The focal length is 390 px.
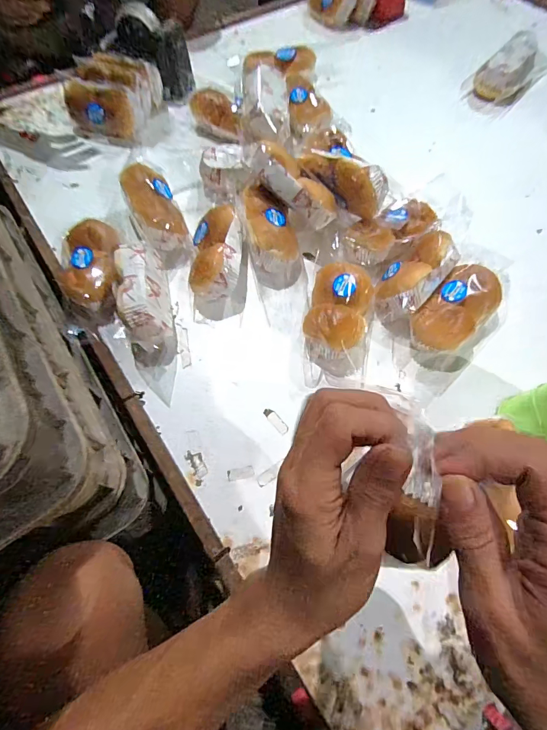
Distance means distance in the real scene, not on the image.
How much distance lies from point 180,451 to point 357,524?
31.7cm

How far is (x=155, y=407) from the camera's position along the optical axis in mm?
487

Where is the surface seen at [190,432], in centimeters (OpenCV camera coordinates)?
(-10.1, 8.1, 47.8)

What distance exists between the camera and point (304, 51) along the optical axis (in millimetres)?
760

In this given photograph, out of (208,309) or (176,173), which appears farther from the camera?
(176,173)

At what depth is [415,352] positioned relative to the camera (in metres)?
0.515

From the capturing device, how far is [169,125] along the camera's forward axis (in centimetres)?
73.2

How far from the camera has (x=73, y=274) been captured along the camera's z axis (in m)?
0.514

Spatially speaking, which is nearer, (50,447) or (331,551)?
(331,551)

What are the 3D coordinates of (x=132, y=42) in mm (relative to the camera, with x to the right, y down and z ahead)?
(-261, -598, 732)

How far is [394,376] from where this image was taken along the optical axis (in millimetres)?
501

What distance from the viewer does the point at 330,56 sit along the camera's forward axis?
0.829m

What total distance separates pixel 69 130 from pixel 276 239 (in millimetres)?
496

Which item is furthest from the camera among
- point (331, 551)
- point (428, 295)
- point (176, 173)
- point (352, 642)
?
point (176, 173)

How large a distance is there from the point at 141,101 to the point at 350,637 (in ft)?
2.746

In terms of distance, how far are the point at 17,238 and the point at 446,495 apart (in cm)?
69.5

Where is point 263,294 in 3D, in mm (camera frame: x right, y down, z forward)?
(-14, -98, 550)

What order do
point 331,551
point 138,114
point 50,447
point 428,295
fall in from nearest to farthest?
point 331,551 < point 50,447 < point 428,295 < point 138,114

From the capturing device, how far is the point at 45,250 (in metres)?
0.580

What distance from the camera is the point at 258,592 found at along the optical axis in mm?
215

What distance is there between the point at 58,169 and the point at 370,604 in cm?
79.4

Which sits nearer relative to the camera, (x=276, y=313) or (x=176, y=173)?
(x=276, y=313)

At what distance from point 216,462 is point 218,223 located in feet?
1.023
